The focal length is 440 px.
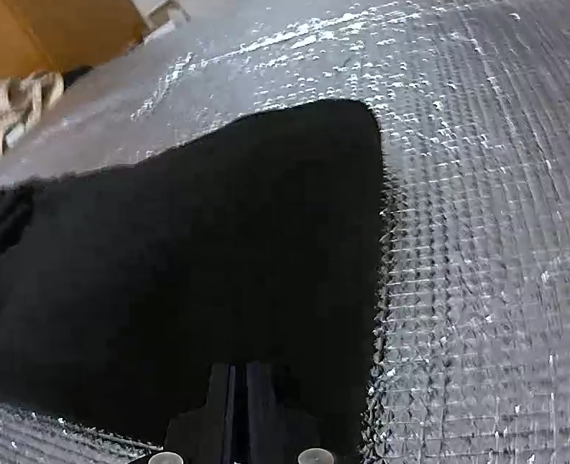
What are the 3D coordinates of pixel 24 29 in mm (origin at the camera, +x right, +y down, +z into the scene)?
(-761, -625, 1066)

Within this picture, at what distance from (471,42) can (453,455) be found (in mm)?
245

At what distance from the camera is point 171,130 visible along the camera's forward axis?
12.75 inches

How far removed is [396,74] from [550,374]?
0.653 feet

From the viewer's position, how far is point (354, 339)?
134 mm

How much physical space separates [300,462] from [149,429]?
0.08 metres

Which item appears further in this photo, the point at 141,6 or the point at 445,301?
the point at 141,6

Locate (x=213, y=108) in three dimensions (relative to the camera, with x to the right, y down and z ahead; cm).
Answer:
(-5.2, -9.2, 31.9)

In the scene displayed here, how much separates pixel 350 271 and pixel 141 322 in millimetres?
81

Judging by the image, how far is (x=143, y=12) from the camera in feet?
5.15

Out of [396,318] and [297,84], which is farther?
[297,84]

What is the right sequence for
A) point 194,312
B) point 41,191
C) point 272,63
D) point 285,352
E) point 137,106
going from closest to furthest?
point 285,352 → point 194,312 → point 41,191 → point 272,63 → point 137,106

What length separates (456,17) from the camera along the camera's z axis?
0.931ft

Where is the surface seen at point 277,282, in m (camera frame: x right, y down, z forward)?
(-0.002, 0.017, 0.150)

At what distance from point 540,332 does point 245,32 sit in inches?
17.22

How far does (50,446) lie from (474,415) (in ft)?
0.52

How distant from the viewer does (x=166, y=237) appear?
0.18 meters

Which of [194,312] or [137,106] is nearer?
[194,312]

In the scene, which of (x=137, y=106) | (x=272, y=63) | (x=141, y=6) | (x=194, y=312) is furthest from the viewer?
(x=141, y=6)

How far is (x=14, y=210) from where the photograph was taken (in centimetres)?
28.2

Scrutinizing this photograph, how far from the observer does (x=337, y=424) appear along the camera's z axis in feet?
0.38

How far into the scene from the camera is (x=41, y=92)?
3.191 feet

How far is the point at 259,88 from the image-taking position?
1.033ft
